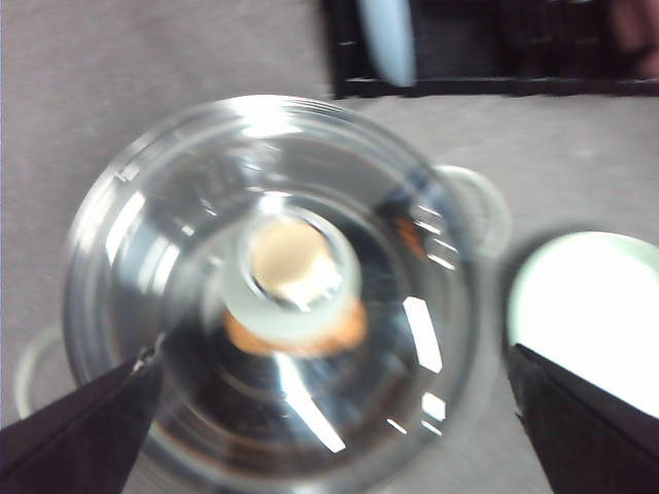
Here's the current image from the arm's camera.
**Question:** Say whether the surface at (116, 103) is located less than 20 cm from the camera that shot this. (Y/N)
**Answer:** N

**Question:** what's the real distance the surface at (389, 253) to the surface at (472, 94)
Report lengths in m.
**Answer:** Best guess: 0.227 m.

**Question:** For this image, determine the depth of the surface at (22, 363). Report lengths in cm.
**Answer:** About 36.8 cm.

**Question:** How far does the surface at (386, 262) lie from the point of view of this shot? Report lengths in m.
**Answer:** The surface at (386, 262) sits about 0.385 m away.

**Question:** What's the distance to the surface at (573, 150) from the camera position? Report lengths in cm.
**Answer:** Estimated at 49.6 cm.

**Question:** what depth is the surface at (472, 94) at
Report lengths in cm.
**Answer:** Around 50.0 cm.

